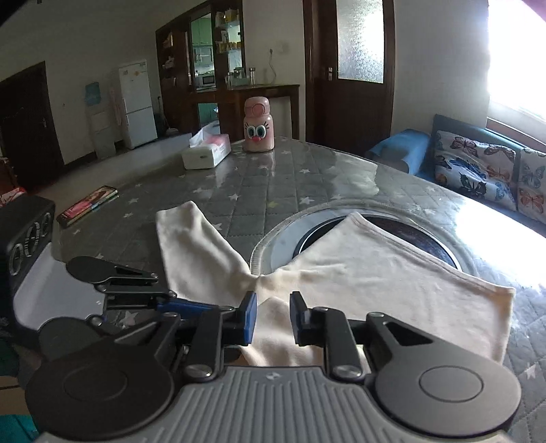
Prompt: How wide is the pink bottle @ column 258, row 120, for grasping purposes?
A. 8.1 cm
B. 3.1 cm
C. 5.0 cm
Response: A

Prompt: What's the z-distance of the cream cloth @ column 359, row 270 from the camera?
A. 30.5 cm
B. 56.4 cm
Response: A

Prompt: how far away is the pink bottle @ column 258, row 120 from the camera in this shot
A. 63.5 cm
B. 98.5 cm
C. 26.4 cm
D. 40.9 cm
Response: A

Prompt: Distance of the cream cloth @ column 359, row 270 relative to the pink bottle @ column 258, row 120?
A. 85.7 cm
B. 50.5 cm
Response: B

